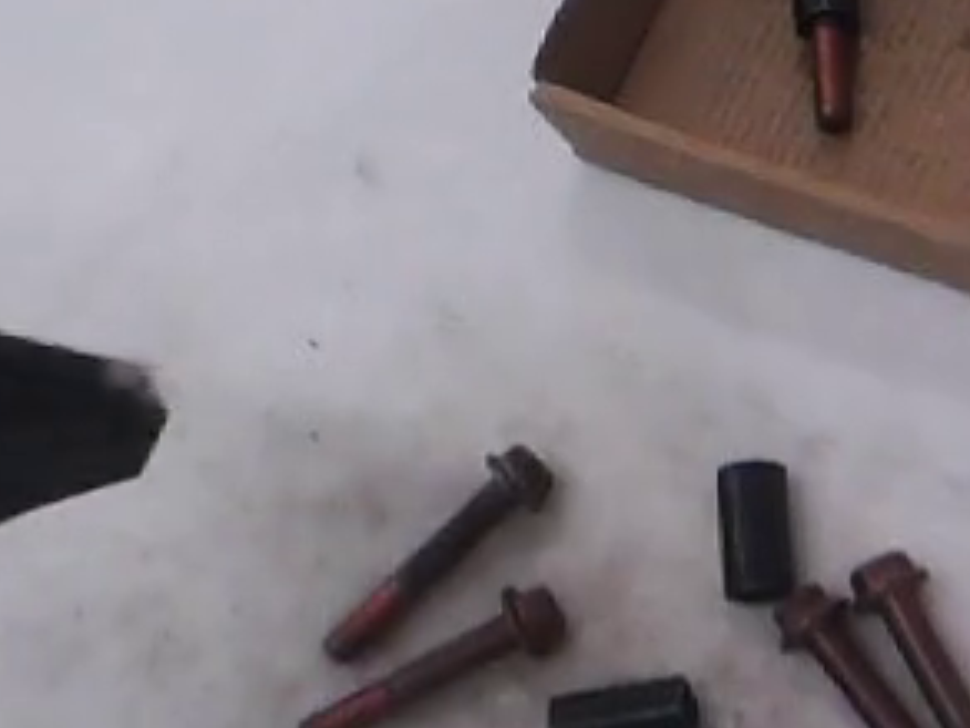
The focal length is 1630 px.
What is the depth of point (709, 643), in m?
0.42
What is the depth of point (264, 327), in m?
0.48
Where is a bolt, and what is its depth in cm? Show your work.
Pixel: (533, 619)
Edges: (306, 719), (559, 609)
Size in the image = sqrt((559 - 306)**2 + (719 - 609)**2) = 276 px
True size ~ 7.4 cm
Depth = focal length * true size / size in the image = 1630 * 7.4 / 276 = 43.7 cm
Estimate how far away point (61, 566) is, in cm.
46.9
